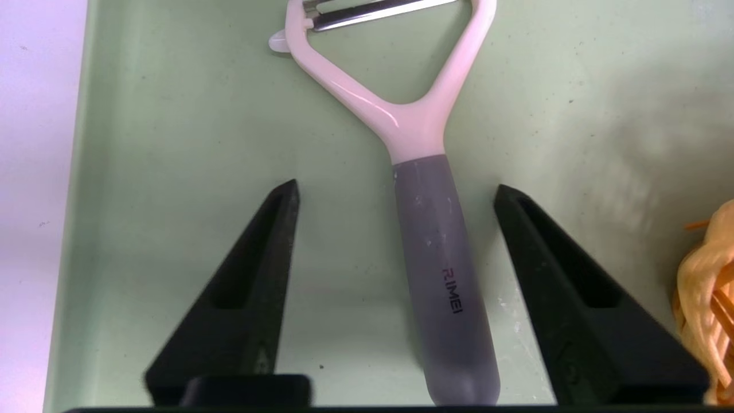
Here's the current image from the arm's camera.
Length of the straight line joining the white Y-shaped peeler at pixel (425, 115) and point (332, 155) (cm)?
3.4
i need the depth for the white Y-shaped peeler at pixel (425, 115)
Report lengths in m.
0.112
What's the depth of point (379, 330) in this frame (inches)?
5.2
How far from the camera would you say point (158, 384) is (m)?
0.062
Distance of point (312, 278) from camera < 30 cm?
Yes.
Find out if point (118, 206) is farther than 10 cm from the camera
Yes.
